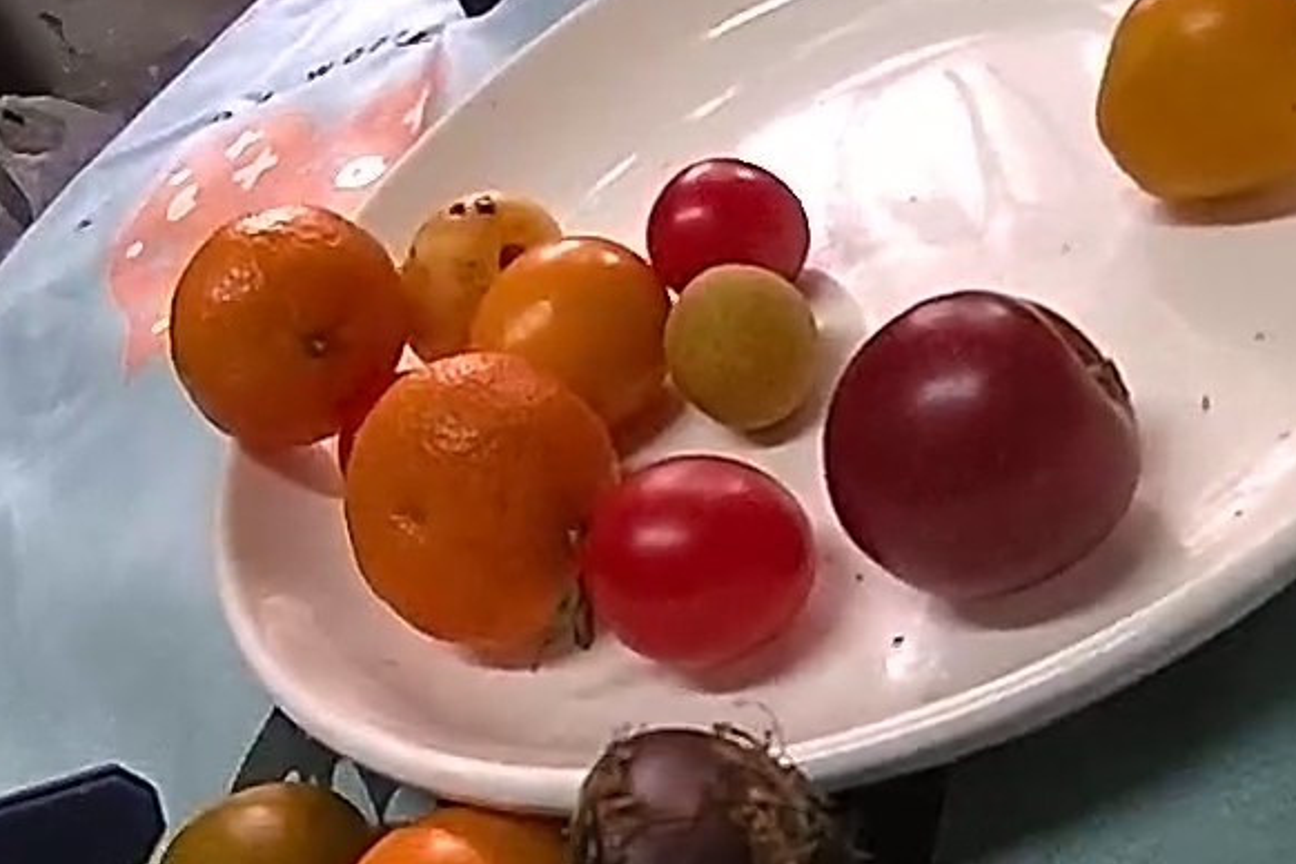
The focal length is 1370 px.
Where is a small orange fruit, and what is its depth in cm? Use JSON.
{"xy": [286, 308], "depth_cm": 23.3}
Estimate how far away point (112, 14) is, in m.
1.425
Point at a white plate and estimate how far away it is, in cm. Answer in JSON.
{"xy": [891, 38], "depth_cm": 29.6}
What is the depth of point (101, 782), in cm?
20.3
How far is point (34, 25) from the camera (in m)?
1.466
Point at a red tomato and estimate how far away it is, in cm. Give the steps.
Location: (693, 560)
Endpoints: (580, 563), (813, 563)
Size in pixels = 813 - 580 = 233 px
True size ≈ 3.2 cm
Depth = focal length × true size / size in pixels = 1370 × 3.2 / 233 = 18.8 cm
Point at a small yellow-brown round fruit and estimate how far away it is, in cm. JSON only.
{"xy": [1225, 67], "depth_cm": 19.0}
